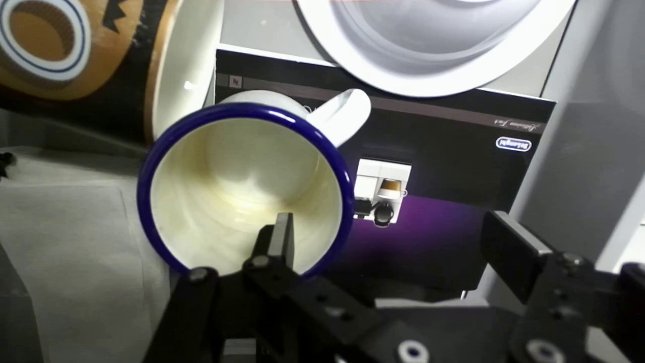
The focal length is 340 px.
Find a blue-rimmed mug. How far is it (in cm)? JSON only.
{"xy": [245, 164], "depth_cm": 22.3}
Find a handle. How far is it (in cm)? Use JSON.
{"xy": [339, 117], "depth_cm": 15.3}
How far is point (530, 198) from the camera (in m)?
0.239
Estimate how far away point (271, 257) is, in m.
0.117
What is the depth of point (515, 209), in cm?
24.5
